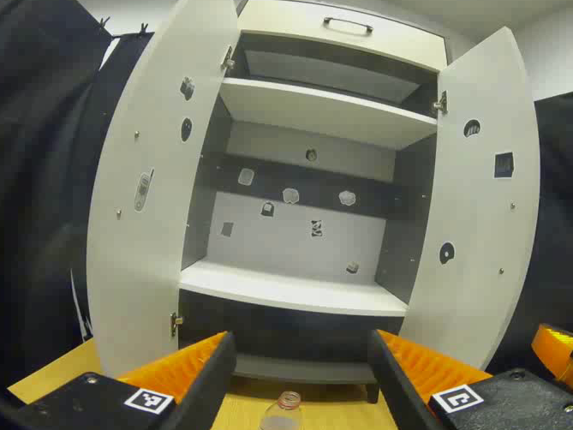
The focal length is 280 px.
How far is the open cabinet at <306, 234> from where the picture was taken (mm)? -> 783 mm or so.
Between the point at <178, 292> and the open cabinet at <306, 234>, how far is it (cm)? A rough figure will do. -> Just about 41 cm.
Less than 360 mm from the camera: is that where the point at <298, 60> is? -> No
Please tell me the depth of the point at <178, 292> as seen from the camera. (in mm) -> 486 mm.
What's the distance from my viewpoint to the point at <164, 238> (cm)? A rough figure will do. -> Its depth is about 40 cm.
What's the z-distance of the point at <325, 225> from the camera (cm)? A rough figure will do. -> Somewhere near 78 cm.
